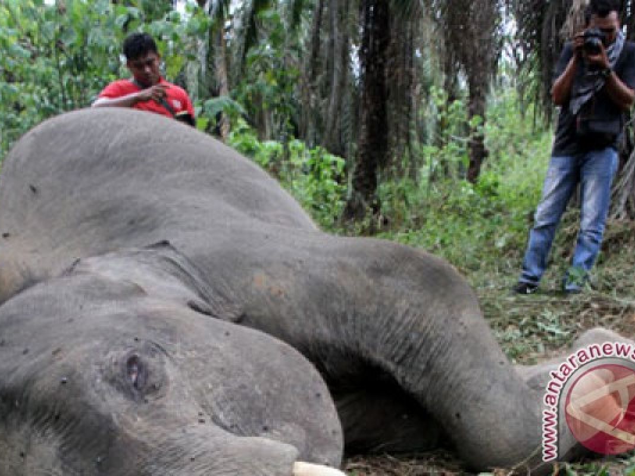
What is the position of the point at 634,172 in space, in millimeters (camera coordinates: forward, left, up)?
(5918, -2312, 479)

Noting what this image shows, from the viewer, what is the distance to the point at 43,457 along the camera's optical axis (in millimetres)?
1863

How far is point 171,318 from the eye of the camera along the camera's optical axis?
2.08 m

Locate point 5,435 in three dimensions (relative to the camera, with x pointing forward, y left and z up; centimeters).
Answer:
(198, 75, -48)

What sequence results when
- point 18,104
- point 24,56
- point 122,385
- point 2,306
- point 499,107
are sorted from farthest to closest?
point 499,107 > point 18,104 > point 24,56 > point 2,306 > point 122,385

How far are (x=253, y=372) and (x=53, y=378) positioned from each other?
18.8 inches

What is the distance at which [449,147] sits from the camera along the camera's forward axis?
9419 millimetres

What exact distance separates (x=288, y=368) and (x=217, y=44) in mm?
8256

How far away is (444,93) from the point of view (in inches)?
404

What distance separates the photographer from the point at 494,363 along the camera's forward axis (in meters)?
2.52

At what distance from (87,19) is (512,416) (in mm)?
5113

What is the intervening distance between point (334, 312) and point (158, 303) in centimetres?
61

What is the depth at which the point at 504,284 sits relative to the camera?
5394 mm

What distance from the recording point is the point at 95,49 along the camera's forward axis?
6.34 meters

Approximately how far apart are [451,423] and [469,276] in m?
3.30

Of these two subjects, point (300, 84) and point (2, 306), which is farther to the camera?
point (300, 84)

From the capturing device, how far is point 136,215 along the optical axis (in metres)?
3.03

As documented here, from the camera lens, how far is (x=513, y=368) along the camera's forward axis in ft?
8.54

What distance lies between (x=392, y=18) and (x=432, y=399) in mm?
5896

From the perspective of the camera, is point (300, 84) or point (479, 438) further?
point (300, 84)

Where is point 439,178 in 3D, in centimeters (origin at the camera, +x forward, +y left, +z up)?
(995, -149, 73)

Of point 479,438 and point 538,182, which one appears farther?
point 538,182

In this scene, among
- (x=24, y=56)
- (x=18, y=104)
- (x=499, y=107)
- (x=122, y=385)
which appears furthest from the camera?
(x=499, y=107)
